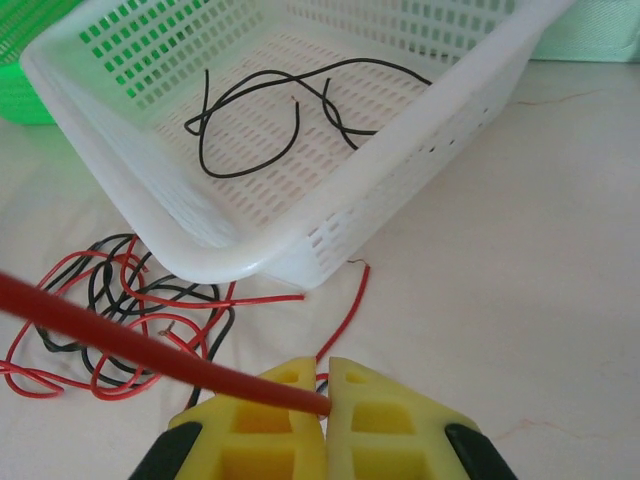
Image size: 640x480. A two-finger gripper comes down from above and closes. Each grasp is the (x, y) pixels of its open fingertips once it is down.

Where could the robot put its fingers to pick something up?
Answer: [[179, 134], [251, 96]]

